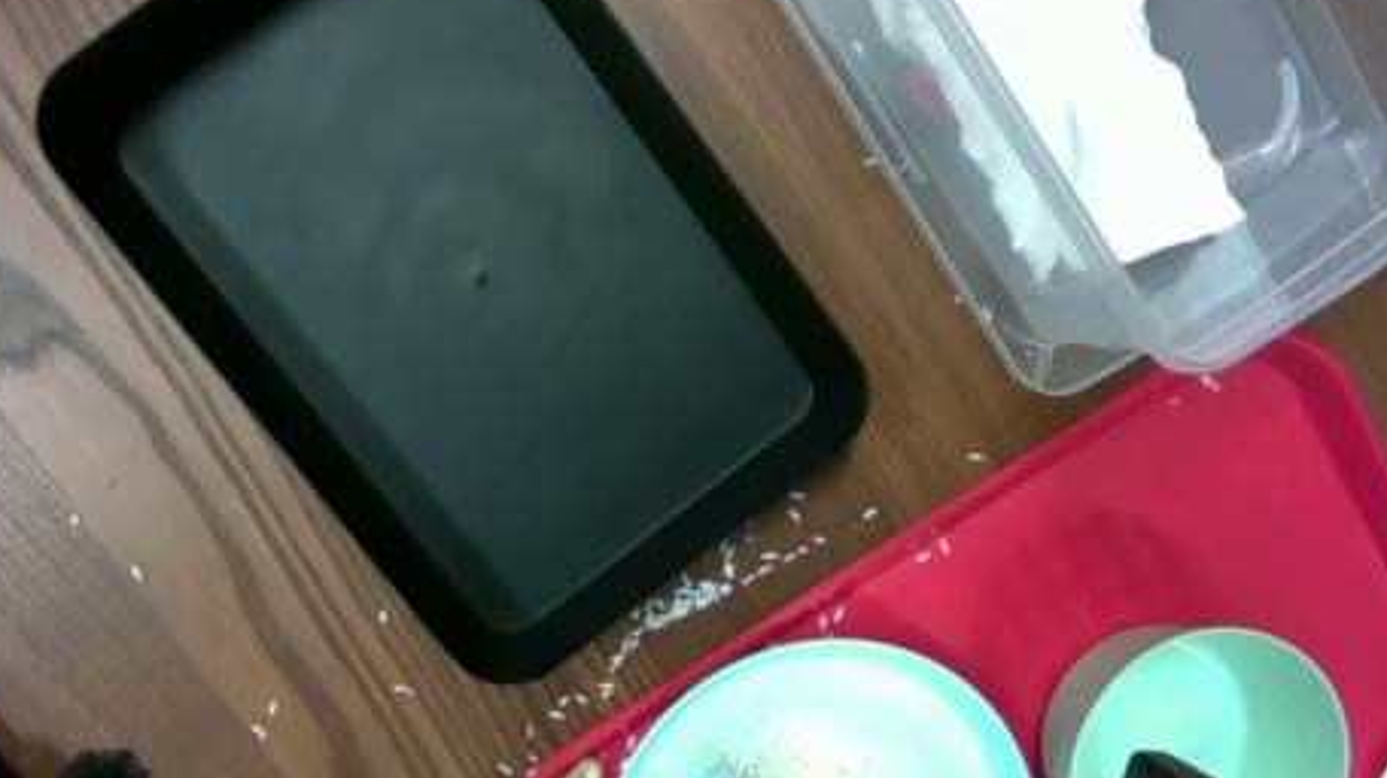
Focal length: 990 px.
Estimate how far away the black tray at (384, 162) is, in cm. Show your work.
True size ≈ 20.9 cm
Edges: (249, 410), (668, 96)
Size in pixels = √((668 - 249)² + (410 - 96)²) = 524 px
Depth = focal length · true size / size in pixels = 990 · 20.9 / 524 = 39.5 cm
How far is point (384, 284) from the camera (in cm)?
39.4
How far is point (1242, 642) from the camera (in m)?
0.416
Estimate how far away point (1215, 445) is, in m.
0.431
